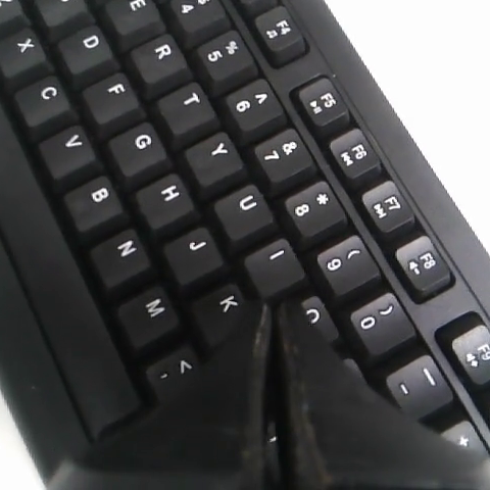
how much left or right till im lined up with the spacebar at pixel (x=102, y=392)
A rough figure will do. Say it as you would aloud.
Left two inches.
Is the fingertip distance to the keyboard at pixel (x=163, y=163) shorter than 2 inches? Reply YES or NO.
NO.
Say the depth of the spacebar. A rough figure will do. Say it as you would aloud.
Five inches.
